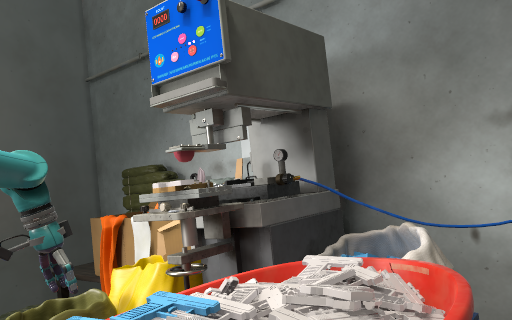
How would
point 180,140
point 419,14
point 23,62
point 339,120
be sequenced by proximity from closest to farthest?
1. point 419,14
2. point 339,120
3. point 180,140
4. point 23,62

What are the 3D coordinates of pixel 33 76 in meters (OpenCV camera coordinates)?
(-1.550, -0.582, 2.996)

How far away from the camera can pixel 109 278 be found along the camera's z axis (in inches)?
80.64

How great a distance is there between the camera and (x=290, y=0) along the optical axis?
2139 millimetres

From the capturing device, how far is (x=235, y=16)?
1316 mm

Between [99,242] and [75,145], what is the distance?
1236 millimetres

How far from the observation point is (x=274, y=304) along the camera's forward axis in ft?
2.52

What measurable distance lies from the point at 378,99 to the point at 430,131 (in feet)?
0.86

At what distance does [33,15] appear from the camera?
3.04 m

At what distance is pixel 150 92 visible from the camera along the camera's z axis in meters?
2.85

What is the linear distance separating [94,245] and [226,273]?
1109 millimetres

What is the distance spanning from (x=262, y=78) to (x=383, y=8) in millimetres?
795

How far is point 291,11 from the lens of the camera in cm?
213.7

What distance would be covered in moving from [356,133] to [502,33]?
673mm

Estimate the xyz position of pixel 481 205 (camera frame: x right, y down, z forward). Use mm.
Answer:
(853, 172, 1628)

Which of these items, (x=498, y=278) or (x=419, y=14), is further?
(x=419, y=14)

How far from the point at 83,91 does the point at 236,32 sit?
91.95 inches

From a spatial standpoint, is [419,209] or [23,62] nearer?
[419,209]

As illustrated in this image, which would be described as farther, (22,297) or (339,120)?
(22,297)

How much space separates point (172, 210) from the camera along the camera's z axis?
119.0 centimetres

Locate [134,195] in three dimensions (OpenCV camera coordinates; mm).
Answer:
(-774, 226, 2742)

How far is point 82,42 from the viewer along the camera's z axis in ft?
10.88

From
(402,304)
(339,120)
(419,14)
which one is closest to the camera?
(402,304)
